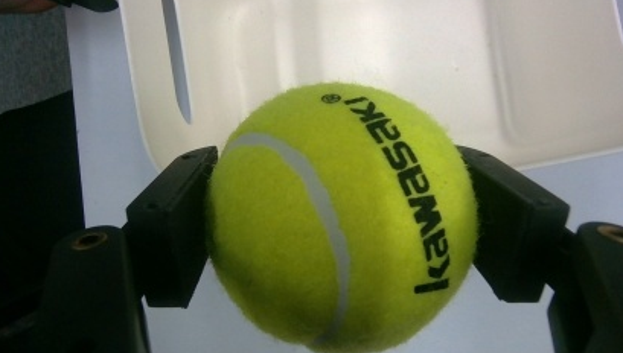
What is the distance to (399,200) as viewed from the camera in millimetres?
66

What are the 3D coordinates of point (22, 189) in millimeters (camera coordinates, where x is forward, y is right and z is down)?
(366, -326, 15)

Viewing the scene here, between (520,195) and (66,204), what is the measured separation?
43.3 centimetres

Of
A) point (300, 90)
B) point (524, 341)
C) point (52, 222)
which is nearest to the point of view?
point (300, 90)

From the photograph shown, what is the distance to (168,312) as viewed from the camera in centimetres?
26.7

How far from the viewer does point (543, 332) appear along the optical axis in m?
0.271

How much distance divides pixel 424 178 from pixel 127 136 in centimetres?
27.4

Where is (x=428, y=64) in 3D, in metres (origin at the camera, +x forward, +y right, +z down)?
(0.275, 0.097, -0.093)

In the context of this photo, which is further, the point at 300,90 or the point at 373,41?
the point at 373,41

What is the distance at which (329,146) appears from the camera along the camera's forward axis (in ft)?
0.227

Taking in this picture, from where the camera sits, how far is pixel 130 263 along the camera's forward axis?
0.064 m

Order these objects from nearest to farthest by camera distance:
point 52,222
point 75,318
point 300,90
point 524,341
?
point 75,318 < point 300,90 < point 524,341 < point 52,222

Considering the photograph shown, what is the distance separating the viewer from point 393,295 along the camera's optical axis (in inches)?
2.64

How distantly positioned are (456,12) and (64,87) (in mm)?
1094

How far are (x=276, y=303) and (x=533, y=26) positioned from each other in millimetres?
306

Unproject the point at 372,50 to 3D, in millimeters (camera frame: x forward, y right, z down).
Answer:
(275, 51, -105)

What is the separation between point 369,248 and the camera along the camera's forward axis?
0.065 metres

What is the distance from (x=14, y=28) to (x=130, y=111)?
3.561 feet

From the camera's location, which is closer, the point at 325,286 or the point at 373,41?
the point at 325,286

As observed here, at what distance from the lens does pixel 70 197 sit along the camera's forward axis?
0.364 meters

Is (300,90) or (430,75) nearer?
(300,90)

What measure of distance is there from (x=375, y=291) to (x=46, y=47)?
1.272 m

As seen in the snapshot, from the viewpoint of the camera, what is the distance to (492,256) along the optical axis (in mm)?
83
